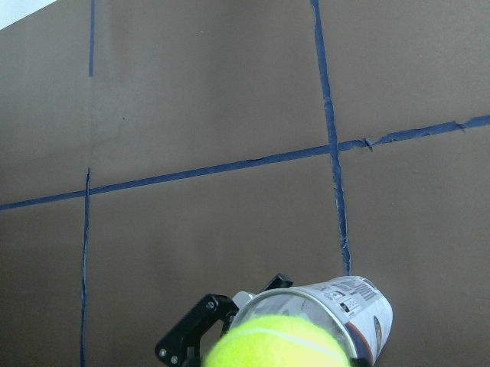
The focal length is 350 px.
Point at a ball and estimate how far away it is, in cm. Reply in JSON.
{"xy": [276, 340], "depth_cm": 12.8}
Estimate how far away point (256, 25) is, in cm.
48.8
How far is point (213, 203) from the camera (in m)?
0.474
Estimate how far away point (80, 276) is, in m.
0.557
